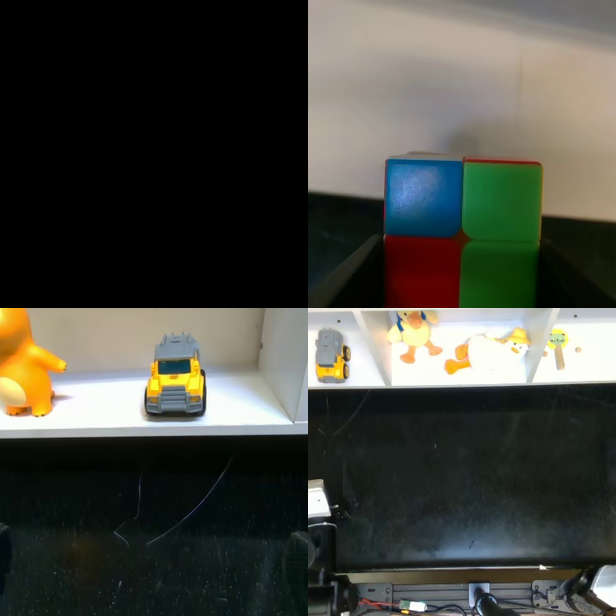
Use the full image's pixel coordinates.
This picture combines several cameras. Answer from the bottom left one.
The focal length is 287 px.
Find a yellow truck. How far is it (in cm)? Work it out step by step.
Pixel: (175, 376)
Edges: (174, 335), (174, 413)
Apparent span = 413 - 335 = 78 px
Actual span ~ 8.2 cm
Distance from the camera = focal length * actual span / apparent span = 287 * 8.2 / 78 = 30.2 cm
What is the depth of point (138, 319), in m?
0.426
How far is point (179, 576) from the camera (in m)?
0.256
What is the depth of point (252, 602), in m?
0.230
